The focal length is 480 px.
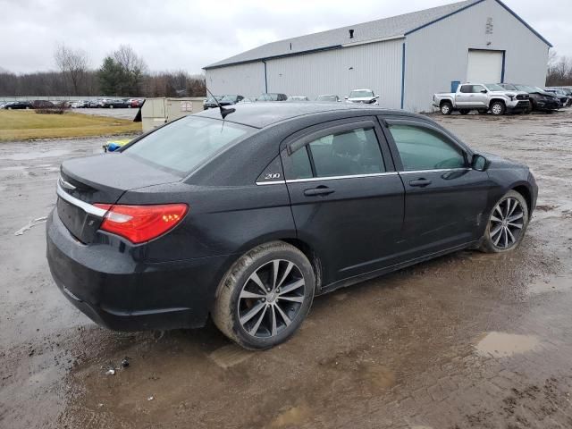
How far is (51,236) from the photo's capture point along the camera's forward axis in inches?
126

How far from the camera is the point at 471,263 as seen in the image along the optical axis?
4664mm

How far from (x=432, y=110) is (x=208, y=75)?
31288mm

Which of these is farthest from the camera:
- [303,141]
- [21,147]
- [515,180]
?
[21,147]

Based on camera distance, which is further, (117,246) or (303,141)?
(303,141)

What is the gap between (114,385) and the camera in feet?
9.29

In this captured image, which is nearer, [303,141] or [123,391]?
[123,391]

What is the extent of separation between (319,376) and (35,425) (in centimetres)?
158

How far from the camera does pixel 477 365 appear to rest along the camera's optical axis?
9.82ft

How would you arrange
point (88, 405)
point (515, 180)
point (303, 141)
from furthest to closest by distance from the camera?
point (515, 180)
point (303, 141)
point (88, 405)

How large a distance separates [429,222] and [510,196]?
1306mm

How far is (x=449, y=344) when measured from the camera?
127 inches

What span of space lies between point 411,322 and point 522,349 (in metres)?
0.75

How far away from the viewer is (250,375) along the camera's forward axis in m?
2.92

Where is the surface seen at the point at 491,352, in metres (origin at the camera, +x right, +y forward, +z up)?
(1.35, 3.13, -0.91)

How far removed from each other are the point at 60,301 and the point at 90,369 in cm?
118

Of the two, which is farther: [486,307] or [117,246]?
[486,307]

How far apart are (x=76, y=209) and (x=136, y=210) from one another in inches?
21.9

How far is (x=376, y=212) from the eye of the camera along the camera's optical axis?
3.60 metres

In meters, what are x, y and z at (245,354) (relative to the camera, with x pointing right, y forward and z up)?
(-0.27, 3.16, -0.93)

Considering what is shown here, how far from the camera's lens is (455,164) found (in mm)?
4270

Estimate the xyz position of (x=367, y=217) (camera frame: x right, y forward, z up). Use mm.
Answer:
(611, 3553, -23)

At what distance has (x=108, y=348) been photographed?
3248 millimetres
